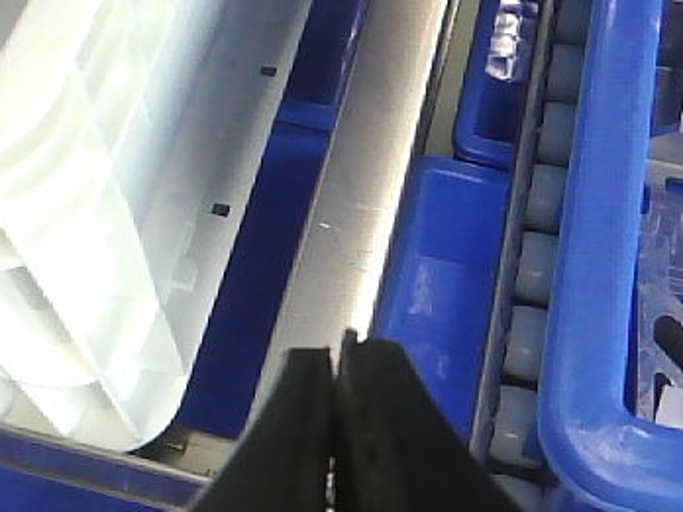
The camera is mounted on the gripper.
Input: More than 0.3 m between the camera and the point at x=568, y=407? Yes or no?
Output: No.
